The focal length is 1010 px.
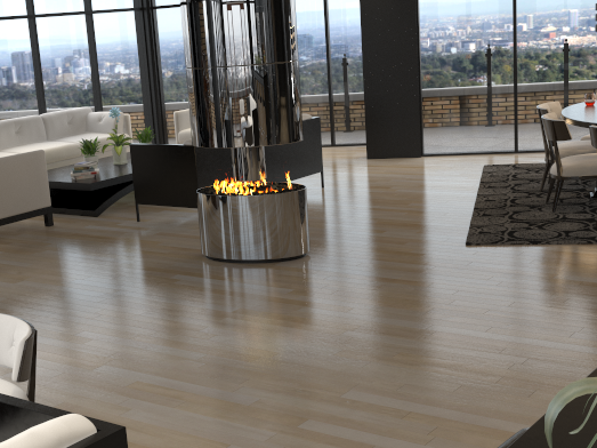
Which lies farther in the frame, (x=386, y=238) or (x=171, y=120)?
(x=171, y=120)

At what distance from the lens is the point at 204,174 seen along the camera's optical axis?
29.9ft

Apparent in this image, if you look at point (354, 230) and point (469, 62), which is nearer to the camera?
point (354, 230)

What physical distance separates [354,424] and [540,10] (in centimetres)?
830

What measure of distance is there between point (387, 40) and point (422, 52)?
1.45 feet

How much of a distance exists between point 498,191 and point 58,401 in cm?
580

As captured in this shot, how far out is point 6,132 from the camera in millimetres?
11704

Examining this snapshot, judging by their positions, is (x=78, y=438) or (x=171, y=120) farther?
(x=171, y=120)

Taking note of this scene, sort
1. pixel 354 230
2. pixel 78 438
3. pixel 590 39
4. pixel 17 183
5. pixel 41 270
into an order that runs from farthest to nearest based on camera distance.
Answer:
pixel 590 39 > pixel 17 183 > pixel 354 230 > pixel 41 270 > pixel 78 438

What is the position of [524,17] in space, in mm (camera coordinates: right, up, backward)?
(2565, 2347, -11844)

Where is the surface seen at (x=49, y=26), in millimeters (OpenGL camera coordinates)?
(-3151, 2494, -12634)

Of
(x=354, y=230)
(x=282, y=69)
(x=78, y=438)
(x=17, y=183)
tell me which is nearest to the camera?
(x=78, y=438)

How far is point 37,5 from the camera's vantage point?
490 inches

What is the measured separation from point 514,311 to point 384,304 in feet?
2.63

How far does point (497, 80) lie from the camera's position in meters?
12.1

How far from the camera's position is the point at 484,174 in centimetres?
1079

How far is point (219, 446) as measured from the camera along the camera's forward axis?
14.5 ft

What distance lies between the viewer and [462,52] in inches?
475

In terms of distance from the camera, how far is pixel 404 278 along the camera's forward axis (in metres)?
7.00

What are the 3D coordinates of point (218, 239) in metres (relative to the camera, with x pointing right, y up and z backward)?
(-0.62, -0.12, -7.72)

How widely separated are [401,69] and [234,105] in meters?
5.12

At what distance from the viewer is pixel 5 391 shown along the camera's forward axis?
4.02m

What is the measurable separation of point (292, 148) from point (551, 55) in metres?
3.57
